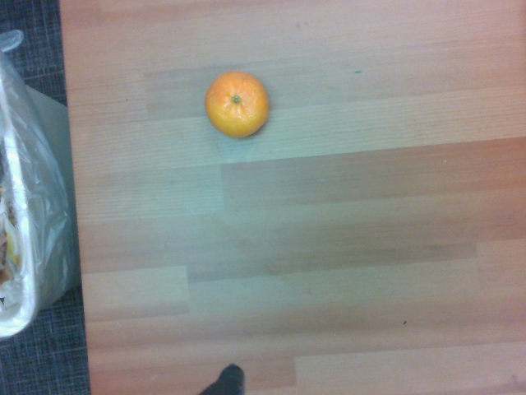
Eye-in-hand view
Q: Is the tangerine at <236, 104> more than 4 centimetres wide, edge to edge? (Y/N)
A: Y
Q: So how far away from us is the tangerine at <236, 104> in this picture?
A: 39.1 centimetres
